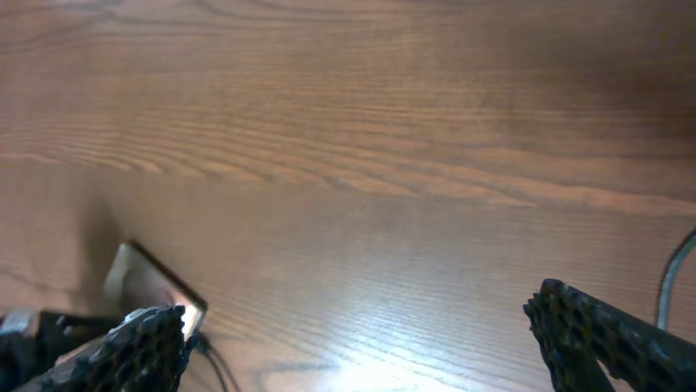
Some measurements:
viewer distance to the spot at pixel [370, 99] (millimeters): 379
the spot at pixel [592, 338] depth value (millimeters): 74
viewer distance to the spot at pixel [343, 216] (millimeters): 374
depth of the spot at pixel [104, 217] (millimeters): 505
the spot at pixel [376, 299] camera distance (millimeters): 350
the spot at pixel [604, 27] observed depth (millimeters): 308
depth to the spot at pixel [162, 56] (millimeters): 503
